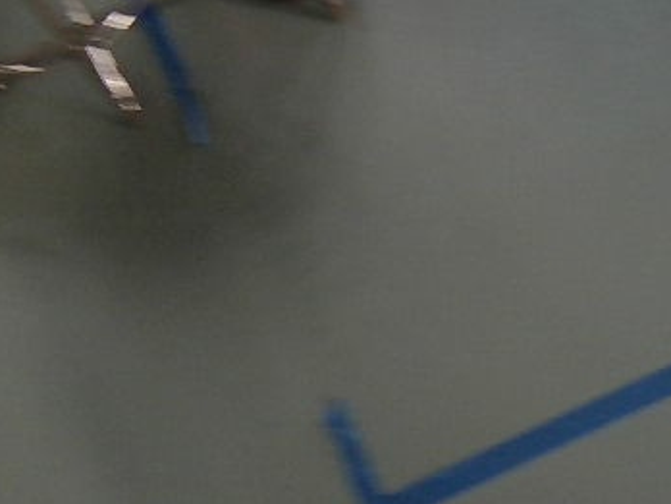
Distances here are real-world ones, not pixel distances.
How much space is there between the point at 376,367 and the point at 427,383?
0.019m

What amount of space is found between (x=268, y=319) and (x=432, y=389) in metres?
0.065

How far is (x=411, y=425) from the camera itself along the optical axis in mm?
314

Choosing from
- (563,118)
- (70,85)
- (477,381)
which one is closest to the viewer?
(477,381)

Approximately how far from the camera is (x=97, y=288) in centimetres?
33.9

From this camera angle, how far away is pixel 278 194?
339mm

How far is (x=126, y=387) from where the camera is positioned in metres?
0.329

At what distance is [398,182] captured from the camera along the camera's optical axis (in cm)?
33.5

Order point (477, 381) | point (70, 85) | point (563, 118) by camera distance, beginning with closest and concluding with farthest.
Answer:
point (477, 381) → point (563, 118) → point (70, 85)

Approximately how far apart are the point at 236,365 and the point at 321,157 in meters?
0.084

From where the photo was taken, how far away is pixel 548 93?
0.339 metres

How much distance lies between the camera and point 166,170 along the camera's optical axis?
0.348m

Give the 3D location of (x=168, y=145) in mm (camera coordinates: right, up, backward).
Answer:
(-63, 40, -351)

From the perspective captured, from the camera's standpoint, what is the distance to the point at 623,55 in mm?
339

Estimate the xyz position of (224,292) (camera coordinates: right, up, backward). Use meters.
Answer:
(-0.040, -0.015, -0.333)

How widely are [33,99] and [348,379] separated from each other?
165 mm

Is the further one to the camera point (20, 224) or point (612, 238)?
point (20, 224)

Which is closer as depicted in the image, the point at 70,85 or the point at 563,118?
the point at 563,118

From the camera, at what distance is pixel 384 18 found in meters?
0.354

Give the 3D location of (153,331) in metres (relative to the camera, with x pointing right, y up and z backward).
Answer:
(-0.066, -0.029, -0.333)

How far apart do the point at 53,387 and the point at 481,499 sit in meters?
0.158

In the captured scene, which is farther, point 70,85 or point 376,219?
point 70,85

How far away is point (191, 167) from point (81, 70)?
0.200ft
